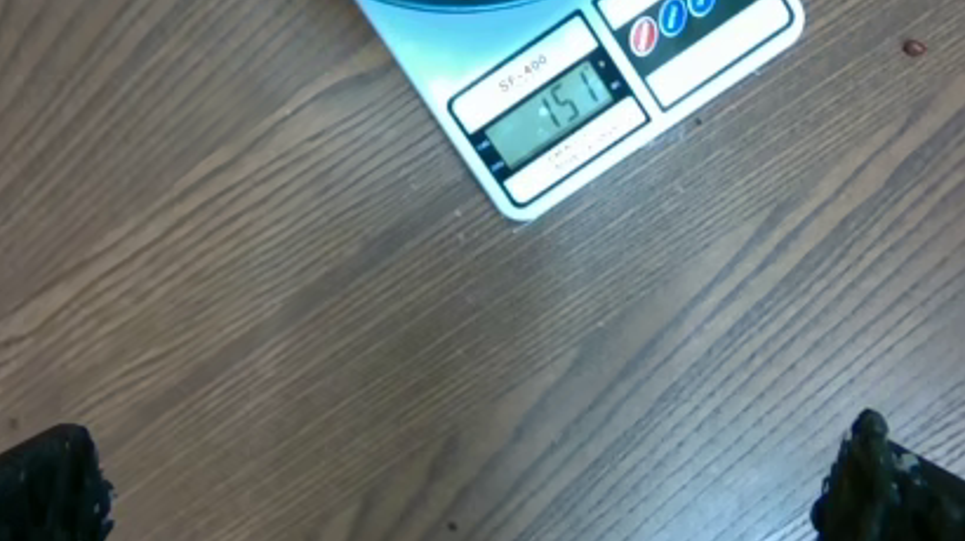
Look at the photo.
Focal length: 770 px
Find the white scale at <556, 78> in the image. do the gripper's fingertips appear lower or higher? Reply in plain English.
The gripper's fingertips are lower in the image.
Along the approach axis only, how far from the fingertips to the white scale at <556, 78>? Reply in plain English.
Only counting the approach direction, the white scale at <556, 78> is forward of the fingertip plane by 9.4 inches.
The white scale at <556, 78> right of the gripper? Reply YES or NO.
YES
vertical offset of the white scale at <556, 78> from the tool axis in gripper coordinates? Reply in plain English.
For the arm to point straight at the white scale at <556, 78>, its up/down shift in the end effector's frame is 0.9 inches down.
